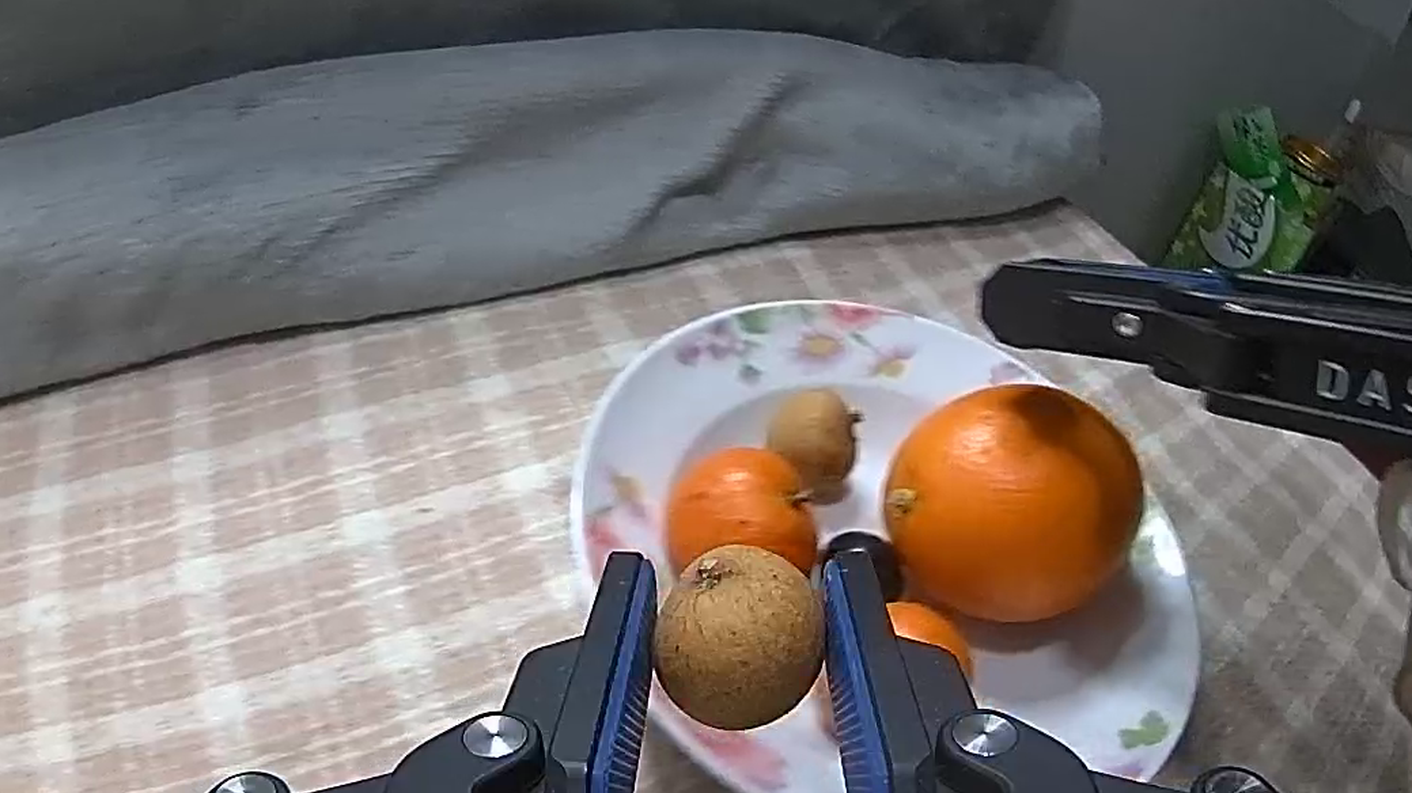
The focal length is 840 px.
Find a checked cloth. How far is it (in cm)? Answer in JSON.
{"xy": [281, 520], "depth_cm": 20.2}
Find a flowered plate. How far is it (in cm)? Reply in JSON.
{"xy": [621, 412], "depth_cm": 21.8}
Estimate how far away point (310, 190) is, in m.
0.236
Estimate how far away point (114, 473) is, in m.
0.193
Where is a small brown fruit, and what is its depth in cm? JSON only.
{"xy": [814, 435], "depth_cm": 23.4}
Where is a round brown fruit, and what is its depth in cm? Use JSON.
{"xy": [739, 638], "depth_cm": 10.7}
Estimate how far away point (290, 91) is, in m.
0.234
